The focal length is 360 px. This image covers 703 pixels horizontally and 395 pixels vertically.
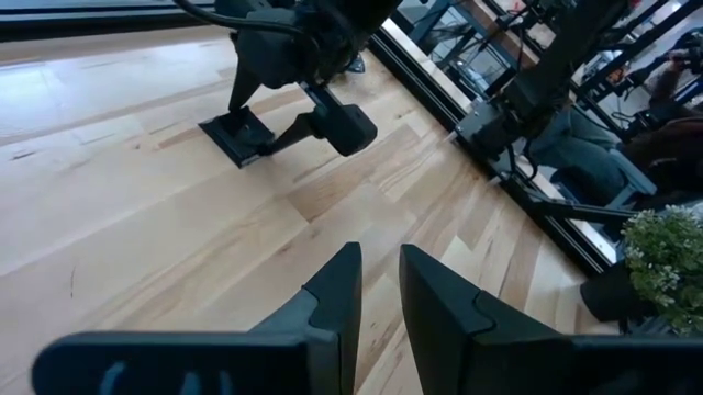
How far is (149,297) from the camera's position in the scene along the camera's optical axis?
0.247 meters

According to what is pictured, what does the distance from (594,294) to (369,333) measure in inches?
16.88

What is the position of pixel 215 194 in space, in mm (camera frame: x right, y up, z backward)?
(-124, 5, -318)

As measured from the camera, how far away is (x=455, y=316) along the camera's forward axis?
65 mm

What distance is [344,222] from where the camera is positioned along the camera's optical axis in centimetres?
38.3

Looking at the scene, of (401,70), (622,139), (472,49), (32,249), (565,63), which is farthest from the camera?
(472,49)

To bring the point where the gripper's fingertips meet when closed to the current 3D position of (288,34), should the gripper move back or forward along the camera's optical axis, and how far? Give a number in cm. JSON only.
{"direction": "forward", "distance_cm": 15.2}

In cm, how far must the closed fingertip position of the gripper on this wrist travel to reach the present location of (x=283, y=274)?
21.9

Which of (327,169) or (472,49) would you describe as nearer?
(327,169)

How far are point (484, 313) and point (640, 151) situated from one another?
6.781ft

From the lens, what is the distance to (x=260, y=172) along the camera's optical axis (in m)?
0.359

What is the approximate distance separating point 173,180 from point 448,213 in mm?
347

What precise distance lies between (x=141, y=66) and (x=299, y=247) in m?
0.241

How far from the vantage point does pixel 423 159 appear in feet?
1.772

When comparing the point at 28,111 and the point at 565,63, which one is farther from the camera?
the point at 565,63

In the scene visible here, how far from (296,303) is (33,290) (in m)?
0.241

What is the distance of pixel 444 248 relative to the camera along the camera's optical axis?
44.8 cm

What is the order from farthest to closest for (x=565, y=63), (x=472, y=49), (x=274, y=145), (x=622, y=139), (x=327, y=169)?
(x=472, y=49), (x=622, y=139), (x=565, y=63), (x=327, y=169), (x=274, y=145)

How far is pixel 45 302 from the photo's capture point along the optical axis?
0.707 feet

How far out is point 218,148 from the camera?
34.7cm

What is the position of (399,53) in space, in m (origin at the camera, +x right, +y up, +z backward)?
(0.085, 0.279, -0.671)

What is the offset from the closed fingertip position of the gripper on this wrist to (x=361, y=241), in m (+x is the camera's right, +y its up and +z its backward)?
(-0.002, -0.025, -0.271)

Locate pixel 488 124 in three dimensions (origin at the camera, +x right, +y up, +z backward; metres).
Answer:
(0.230, 0.131, -0.610)

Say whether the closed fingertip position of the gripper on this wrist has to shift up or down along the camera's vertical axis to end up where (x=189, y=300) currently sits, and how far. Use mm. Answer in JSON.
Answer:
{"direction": "down", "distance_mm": 54}

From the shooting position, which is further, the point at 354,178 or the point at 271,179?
the point at 354,178

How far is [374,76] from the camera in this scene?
602mm

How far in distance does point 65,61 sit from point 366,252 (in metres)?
0.327
